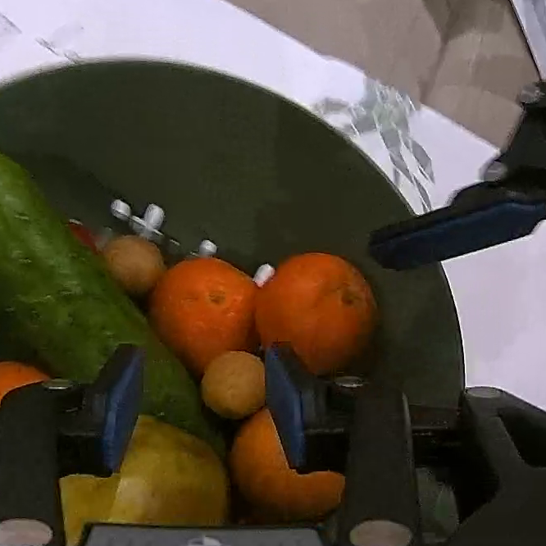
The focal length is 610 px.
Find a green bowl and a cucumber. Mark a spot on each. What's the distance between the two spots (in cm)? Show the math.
Green bowl: pixel (242, 170), depth ≈ 23.4 cm
Cucumber: pixel (65, 307), depth ≈ 18.9 cm
Gap across the image ≈ 7.5 cm
Depth gap = 23.4 − 18.9 = 4.5 cm
Straight-line distance = √(gap across the image² + depth gap²) = √(7.5² + 4.5²) = 8.7 cm
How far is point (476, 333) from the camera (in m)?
0.274
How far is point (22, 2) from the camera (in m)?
0.315
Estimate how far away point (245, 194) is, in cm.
24.2
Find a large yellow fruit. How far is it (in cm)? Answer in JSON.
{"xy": [169, 480], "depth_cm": 14.7}
